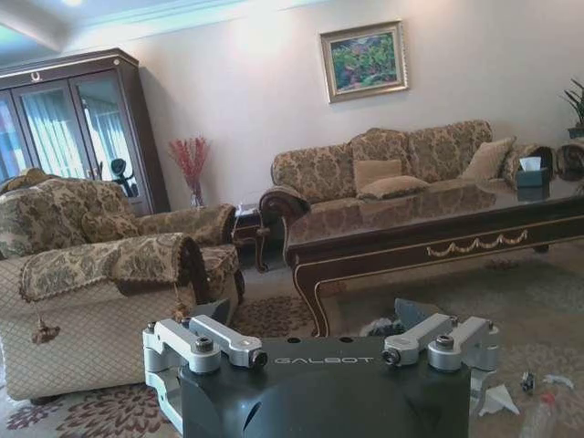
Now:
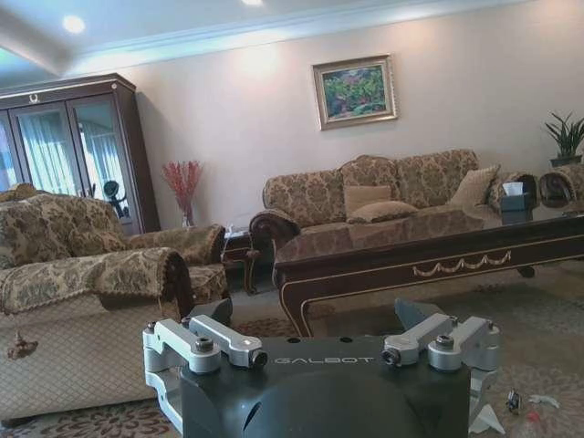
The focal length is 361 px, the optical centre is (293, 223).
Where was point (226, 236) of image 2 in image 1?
[236, 215]
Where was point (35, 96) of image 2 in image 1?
[36, 74]
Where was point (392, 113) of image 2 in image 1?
[403, 83]
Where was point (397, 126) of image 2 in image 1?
[408, 97]
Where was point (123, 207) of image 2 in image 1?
[131, 184]
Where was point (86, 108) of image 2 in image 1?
[89, 85]
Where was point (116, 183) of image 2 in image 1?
[123, 161]
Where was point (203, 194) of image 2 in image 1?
[210, 171]
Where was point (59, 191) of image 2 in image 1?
[68, 171]
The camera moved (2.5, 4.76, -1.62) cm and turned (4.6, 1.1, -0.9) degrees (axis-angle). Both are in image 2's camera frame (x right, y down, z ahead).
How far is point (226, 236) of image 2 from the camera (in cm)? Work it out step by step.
In image 1: (236, 215)
Lens distortion: small
With the camera's turn undone = (236, 215) rotated by (-4.6, -1.1, 0.9) degrees = (229, 243)
Parallax in y = 243 - 236 = 7 px, too small to triangulate
Depth by eye ≈ 290.9 cm
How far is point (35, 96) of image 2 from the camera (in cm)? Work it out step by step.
In image 1: (36, 74)
Lens distortion: small
With the camera's turn undone = (36, 74) rotated by (-4.6, -1.1, 0.9) degrees = (35, 101)
Parallax in y = 101 - 96 = 5 px, too small to triangulate
Depth by eye ≈ 317.2 cm
